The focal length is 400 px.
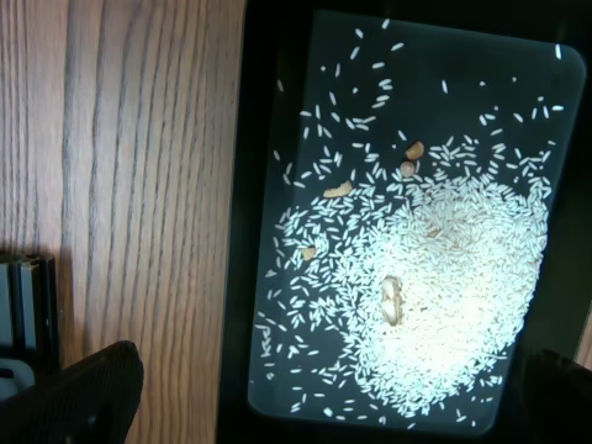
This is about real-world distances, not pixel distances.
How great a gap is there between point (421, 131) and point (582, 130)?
9.1 cm

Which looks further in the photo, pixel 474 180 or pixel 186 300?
pixel 186 300

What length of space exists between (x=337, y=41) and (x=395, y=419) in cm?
23.8

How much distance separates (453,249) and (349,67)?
120 millimetres

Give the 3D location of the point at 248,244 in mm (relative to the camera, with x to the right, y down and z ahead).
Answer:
(-27, 14, 242)

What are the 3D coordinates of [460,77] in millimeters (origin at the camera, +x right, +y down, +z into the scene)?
(89, -79, 209)

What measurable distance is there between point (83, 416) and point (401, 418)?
234mm

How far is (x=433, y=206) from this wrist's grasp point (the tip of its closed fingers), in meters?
0.156

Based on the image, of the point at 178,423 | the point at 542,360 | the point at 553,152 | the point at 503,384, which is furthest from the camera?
the point at 178,423

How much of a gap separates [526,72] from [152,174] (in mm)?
215

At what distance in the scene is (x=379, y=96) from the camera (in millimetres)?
215

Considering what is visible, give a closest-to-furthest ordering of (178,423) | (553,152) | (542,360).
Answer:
(542,360)
(553,152)
(178,423)

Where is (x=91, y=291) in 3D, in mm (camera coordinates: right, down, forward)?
(-125, 43, 258)

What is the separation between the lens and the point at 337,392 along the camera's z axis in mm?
260

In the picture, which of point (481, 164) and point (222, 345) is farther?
point (222, 345)

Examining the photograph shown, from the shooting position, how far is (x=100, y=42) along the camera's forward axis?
222 mm

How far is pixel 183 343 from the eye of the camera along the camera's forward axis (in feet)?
0.859

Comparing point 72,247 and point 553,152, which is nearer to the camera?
point 553,152

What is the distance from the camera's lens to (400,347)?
0.815 ft

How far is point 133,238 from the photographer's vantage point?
0.247 metres

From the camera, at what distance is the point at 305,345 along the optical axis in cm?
25.4

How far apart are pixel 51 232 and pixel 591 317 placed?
1.098 ft

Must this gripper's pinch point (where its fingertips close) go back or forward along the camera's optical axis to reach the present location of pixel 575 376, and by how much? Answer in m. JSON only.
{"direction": "back", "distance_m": 0.022}

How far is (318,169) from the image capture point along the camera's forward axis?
22.7cm

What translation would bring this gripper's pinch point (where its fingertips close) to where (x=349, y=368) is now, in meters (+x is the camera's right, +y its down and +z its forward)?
(0.027, 0.060, 0.160)

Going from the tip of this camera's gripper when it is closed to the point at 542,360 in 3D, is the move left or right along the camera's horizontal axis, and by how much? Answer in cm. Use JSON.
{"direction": "right", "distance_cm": 4.7}

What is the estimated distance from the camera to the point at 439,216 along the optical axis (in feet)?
0.745
